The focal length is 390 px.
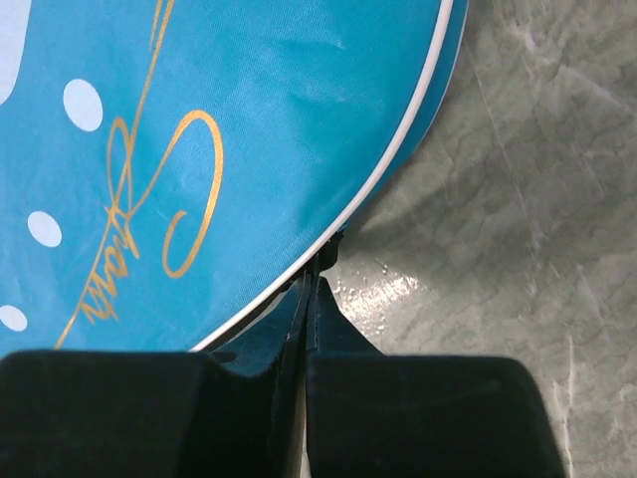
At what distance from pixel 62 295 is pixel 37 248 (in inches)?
0.94

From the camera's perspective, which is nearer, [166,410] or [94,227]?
[166,410]

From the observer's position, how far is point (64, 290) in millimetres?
178

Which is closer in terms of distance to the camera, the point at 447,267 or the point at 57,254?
the point at 447,267

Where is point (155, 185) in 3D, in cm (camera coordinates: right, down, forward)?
(-6.4, -1.9, 14.5)

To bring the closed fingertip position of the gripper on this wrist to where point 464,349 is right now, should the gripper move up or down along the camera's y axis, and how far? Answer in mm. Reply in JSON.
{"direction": "down", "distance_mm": 28}

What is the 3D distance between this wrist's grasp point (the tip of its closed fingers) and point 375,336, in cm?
4.4

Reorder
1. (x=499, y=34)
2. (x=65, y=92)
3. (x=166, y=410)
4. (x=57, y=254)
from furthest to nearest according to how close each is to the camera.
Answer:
(x=57, y=254) → (x=65, y=92) → (x=499, y=34) → (x=166, y=410)

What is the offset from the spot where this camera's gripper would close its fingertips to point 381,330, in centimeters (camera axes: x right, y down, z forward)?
(3.0, 2.2, 2.2)

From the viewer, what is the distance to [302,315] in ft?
0.338

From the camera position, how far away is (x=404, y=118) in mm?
117

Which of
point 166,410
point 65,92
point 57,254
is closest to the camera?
point 166,410

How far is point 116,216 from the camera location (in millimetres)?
156

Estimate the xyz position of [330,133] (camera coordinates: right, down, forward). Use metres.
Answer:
(0.001, -0.032, 0.121)

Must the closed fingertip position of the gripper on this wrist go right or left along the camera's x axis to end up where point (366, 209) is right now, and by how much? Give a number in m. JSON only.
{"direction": "right", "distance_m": 0.021}

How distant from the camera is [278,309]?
0.108 metres

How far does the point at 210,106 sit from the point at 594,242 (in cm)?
13.7

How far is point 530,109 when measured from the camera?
0.407 feet

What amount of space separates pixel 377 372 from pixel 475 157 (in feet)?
0.389

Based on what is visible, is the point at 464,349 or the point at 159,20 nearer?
the point at 159,20

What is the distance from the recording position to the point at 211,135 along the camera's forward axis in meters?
0.132

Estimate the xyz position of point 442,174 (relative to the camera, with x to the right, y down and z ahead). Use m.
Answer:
(0.042, -0.022, 0.140)

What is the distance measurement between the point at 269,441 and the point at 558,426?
0.150 metres

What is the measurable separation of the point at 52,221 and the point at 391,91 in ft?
0.495

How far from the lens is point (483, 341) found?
157mm

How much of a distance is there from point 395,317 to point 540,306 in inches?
2.19

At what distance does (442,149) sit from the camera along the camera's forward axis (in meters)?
0.137
